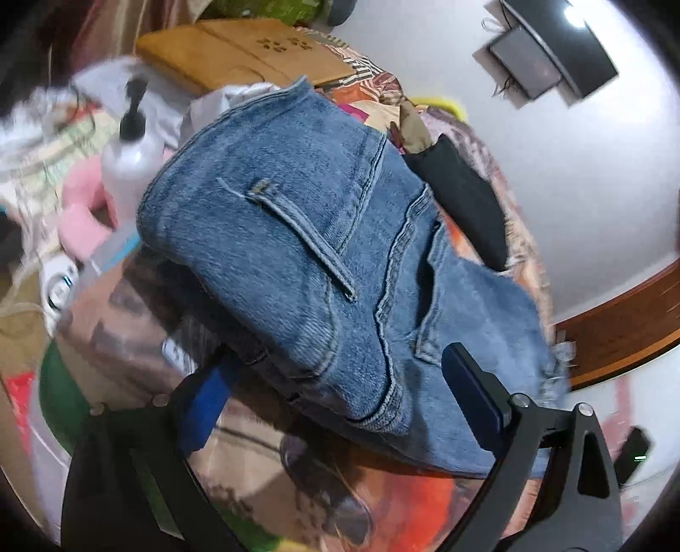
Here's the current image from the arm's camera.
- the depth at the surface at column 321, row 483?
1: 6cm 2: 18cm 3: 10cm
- 3
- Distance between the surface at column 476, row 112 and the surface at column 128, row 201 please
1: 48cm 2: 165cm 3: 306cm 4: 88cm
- 2
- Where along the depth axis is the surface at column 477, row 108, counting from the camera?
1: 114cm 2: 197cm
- 1
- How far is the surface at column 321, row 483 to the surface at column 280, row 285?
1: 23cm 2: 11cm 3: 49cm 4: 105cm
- 2
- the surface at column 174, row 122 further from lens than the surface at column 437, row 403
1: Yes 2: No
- 1
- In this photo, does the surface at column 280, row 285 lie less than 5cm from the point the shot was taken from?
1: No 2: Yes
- 1
